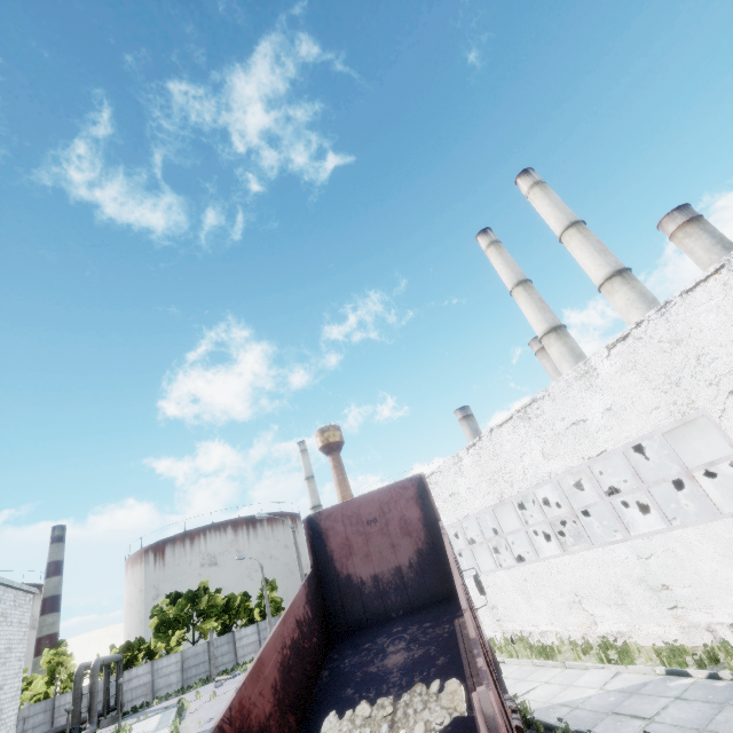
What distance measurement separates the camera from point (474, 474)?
56.2 feet

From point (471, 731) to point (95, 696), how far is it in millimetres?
37701

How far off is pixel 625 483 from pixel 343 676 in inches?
1194

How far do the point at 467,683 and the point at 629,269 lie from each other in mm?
33284

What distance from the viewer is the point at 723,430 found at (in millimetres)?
9156

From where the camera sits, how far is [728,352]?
8953mm

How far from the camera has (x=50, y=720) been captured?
120 ft

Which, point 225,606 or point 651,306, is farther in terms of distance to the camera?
point 225,606

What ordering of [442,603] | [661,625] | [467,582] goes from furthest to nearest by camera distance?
[467,582] > [661,625] > [442,603]

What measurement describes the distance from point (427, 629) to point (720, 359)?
31.0 ft

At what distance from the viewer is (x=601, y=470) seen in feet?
98.3

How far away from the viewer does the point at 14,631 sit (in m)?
25.7

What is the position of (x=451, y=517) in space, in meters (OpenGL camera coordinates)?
(4.38, -7.73, -18.81)

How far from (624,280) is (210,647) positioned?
54679 millimetres

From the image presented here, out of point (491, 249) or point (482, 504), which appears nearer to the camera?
point (482, 504)

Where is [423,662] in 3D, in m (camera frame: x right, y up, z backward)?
(0.91, -4.76, -5.90)

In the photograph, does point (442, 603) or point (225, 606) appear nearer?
point (442, 603)

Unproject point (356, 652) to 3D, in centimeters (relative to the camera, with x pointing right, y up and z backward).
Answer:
(-18, -535, -686)

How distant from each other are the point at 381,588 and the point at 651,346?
9.76m

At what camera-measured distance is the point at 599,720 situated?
26.6 feet

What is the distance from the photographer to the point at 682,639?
10156mm

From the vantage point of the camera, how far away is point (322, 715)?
5602 millimetres

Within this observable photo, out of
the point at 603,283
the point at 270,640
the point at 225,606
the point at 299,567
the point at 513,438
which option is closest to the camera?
the point at 270,640
